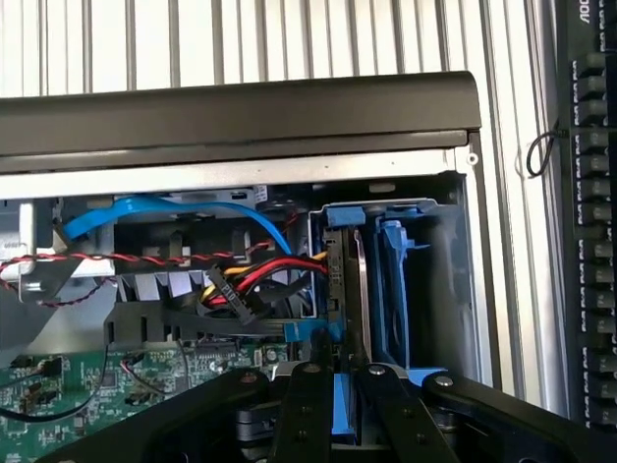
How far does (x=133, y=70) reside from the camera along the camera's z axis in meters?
0.35

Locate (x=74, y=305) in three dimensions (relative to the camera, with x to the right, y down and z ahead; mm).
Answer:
(-199, 63, 324)

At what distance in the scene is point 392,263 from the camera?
0.21 metres

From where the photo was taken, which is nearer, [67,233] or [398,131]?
[398,131]

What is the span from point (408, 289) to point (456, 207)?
61mm

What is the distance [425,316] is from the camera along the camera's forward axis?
0.725ft

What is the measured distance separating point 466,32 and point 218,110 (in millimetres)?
295

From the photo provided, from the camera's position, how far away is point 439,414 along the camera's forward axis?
9.9 cm

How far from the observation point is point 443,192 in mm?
178

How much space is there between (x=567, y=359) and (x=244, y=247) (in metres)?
0.29

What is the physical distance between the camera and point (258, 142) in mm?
167

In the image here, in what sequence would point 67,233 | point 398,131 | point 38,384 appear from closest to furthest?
point 398,131, point 67,233, point 38,384

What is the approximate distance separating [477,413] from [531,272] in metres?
0.29

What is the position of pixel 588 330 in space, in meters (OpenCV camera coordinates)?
(0.221, 0.078, 0.302)

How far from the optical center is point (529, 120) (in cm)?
34.6

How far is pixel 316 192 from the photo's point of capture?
18.4cm

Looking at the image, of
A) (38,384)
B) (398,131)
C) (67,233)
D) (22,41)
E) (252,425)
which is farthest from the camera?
(22,41)

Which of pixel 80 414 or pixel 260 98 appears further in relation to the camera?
pixel 80 414

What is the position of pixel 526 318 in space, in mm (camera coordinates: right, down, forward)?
(187, 74, 330)

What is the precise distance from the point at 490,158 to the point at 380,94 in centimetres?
22.1

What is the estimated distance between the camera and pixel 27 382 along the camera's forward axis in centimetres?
30.5

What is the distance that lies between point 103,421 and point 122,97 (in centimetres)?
26.4

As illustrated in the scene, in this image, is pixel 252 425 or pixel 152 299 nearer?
pixel 252 425
